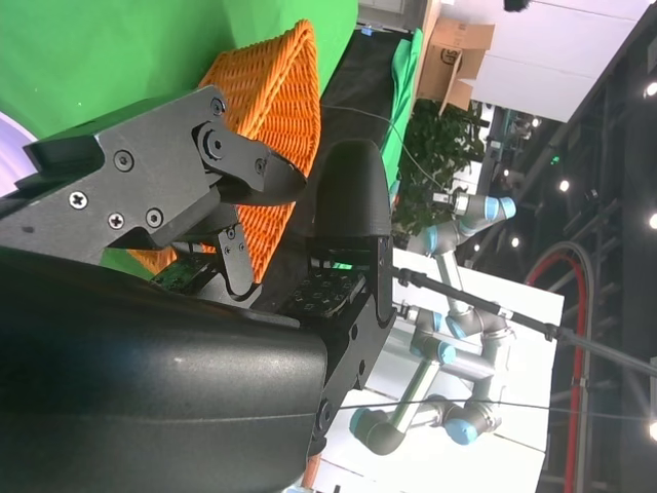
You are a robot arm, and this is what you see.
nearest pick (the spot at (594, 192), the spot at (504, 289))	The spot at (504, 289).
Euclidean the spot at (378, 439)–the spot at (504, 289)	1.07 m.
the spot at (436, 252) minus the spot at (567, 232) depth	-3.08 m.
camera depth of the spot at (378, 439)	1.39 m.
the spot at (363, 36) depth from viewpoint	1.23 m.
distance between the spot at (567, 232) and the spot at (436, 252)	3.90 m.
